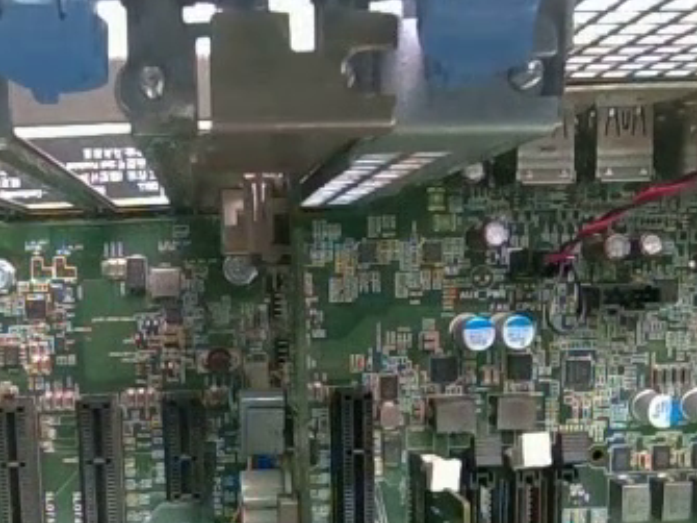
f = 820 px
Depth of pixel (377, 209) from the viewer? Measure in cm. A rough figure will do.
20 centimeters
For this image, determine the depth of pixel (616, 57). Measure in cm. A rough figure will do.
16 centimeters
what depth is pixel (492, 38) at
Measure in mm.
84 millimeters
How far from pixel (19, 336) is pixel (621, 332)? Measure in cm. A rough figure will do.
15 centimeters
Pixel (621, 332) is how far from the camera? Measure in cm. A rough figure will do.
21 centimeters
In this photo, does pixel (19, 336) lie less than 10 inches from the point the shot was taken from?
yep
